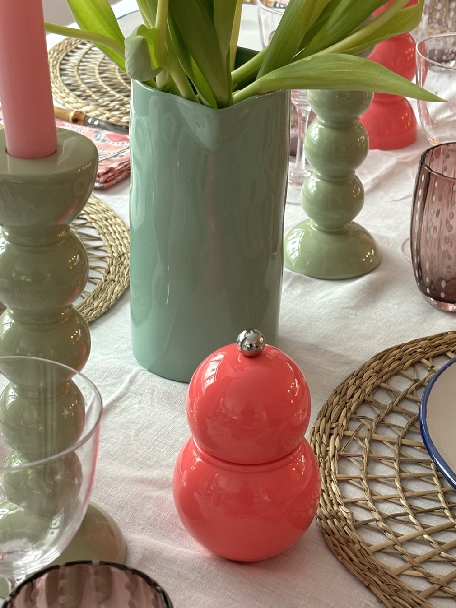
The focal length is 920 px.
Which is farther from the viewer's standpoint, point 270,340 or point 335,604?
point 270,340

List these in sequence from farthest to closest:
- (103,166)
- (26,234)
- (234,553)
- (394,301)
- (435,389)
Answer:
(103,166)
(394,301)
(435,389)
(234,553)
(26,234)

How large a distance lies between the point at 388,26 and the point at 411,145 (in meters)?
0.42

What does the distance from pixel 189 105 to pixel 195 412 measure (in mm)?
202

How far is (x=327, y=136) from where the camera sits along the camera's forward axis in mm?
789

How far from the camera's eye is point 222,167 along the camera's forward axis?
0.60 meters

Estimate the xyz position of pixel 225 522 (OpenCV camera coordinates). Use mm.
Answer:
(-1, 120, 505)

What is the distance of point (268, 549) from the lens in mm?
512

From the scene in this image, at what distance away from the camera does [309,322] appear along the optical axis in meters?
0.74

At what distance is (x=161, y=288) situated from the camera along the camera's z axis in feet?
2.13

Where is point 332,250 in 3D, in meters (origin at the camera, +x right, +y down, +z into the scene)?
(0.09, -0.05, 0.81)

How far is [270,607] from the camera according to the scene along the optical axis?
1.62ft

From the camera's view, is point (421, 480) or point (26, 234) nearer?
point (26, 234)

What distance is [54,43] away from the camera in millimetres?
1186

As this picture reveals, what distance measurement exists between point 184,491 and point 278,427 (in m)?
0.07

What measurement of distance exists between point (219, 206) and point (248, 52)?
13 cm

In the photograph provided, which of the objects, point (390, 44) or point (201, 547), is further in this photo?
point (390, 44)

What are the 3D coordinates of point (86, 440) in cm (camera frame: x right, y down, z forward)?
(-6, 6, 39)

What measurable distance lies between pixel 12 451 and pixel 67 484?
96 millimetres

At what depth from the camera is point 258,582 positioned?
0.51 meters

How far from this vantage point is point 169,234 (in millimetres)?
628

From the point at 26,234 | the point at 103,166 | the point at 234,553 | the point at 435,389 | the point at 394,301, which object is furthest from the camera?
the point at 103,166

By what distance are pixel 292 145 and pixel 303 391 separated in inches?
21.9
